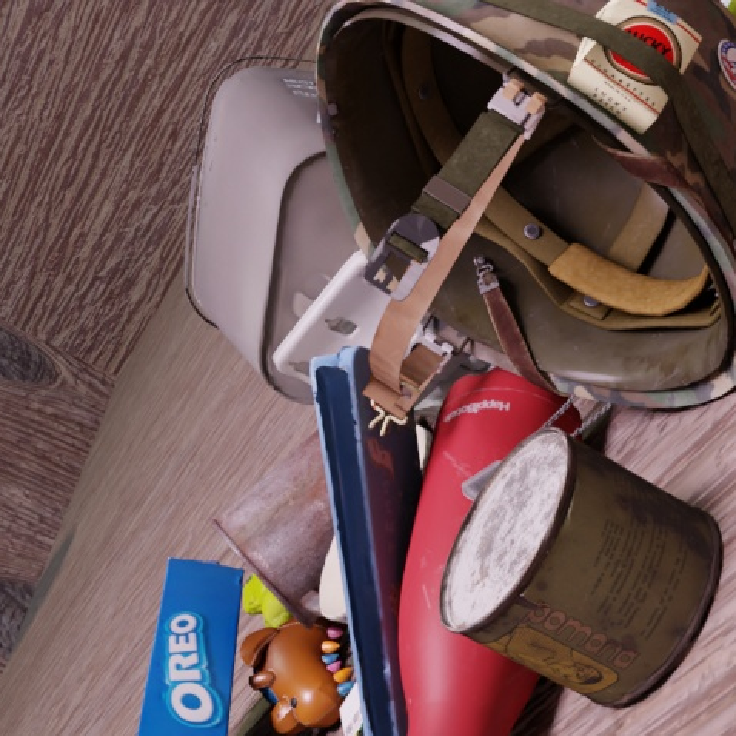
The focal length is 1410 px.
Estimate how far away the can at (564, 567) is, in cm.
56.2
